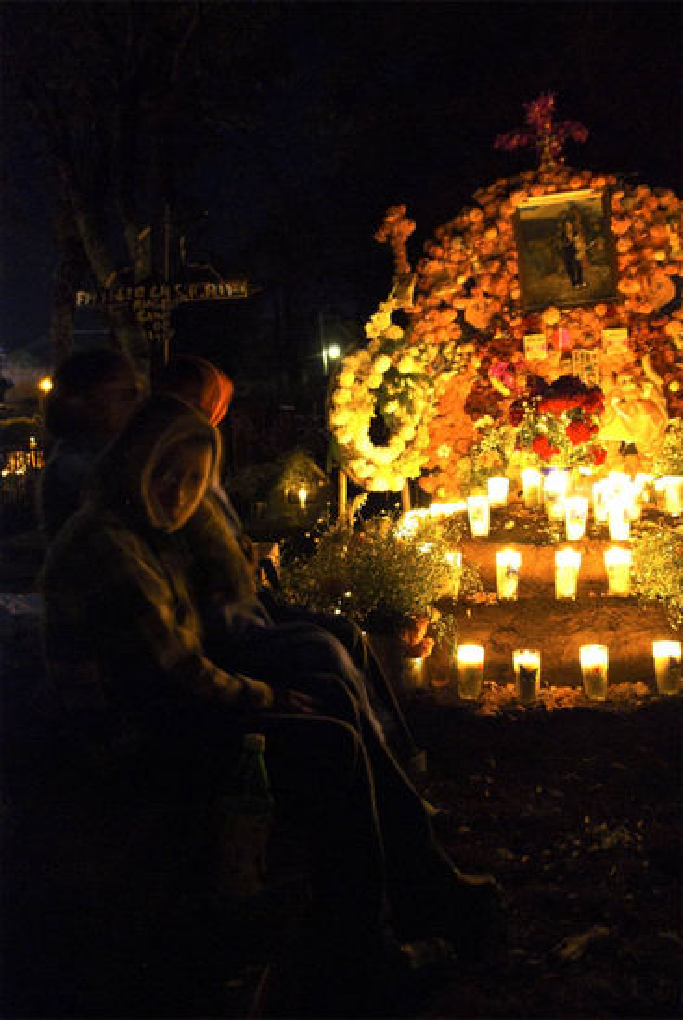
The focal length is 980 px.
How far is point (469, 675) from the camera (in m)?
5.547
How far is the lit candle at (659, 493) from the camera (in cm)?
773.0
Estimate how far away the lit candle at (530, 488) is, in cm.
810.2
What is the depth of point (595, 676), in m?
5.496
